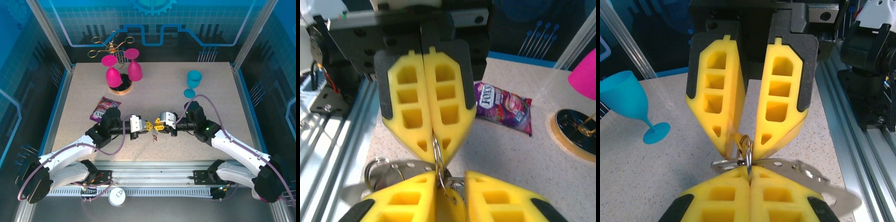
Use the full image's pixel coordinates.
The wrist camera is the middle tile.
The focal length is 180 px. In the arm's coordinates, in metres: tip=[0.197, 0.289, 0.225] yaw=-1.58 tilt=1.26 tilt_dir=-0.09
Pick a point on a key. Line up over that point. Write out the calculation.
Key: pixel (452, 205)
Going straight down, the gripper lands at: (449, 182)
Error right in the image ≈ 0.003 m
Error up in the image ≈ -0.008 m
Image right, in the arm's axes = (cos(yaw), sin(yaw)) = (cos(-1.58), sin(-1.58)) = (-0.009, -1.000)
Image up, in the arm's axes = (-sin(yaw), cos(yaw)) = (1.000, -0.009)
Move = error right × image right + error up × image up = 0.003 × (-0.009, -1.000) + (-0.008) × (1.000, -0.009) = (-0.008, -0.003) m
Goal = tip + move = (0.197, 0.289) + (-0.008, -0.003) = (0.189, 0.286) m
Length of the move = √((-0.008)² + (-0.003)²) = 0.009 m
Lined up before the move (within 0.02 m)? 0.009 < 0.02, so yes
